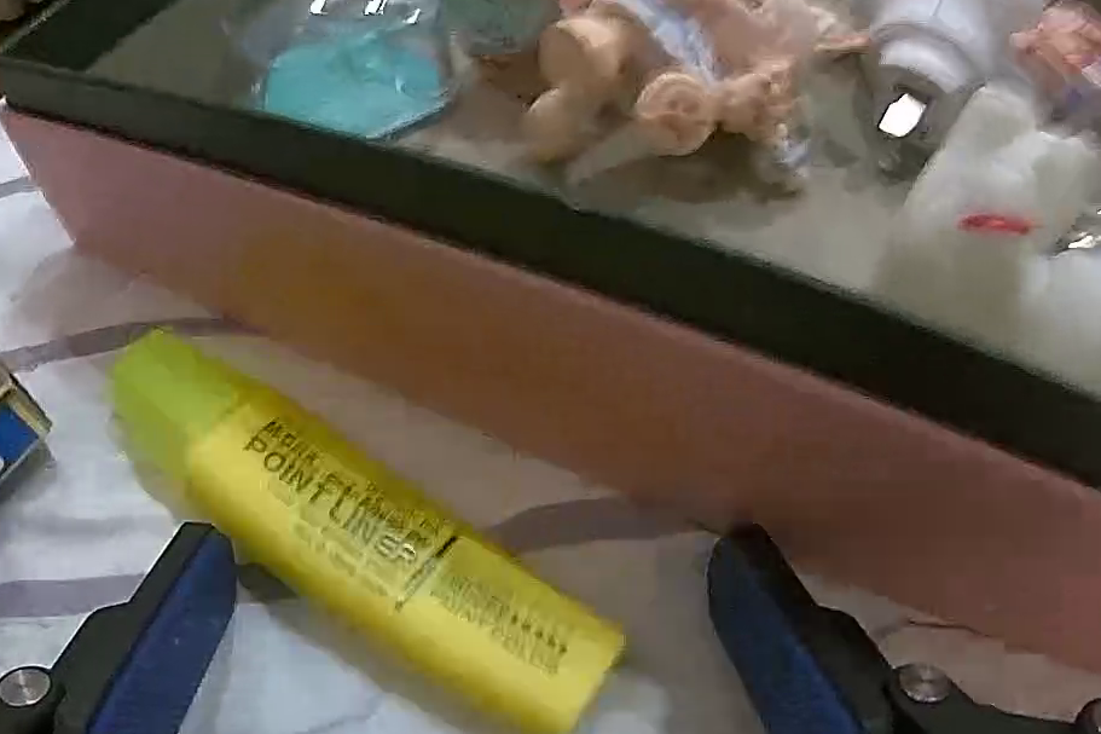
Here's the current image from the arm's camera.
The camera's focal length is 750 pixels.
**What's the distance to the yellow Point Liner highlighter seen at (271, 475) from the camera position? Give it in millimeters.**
117 millimeters

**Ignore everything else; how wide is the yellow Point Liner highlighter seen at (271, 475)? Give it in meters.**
0.024 meters

